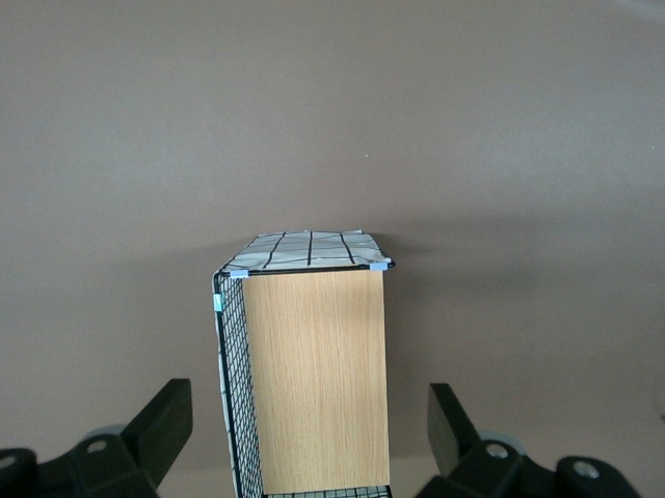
[request] Estimate the camera's range to the spot at (481, 458).
(1) 9.4 cm
(2) 4.8 cm
[reply] 1
[request] Is the spot at (253, 297) less than 59 cm away from where the picture was taken?
(1) Yes
(2) No
[reply] 1
[request] Quick one: the spot at (227, 53) or the spot at (573, 481), which is farther out from the camera?
(1) the spot at (227, 53)
(2) the spot at (573, 481)
[reply] 1
[request] Guess how far the spot at (169, 376) is from the lens.
(1) 35.0 cm
(2) 20.9 cm
(3) 58.5 cm
(4) 12.5 cm
[reply] 3
[request] Depth reading at the spot at (207, 292)?
(1) 57.0 cm
(2) 88.8 cm
[reply] 1
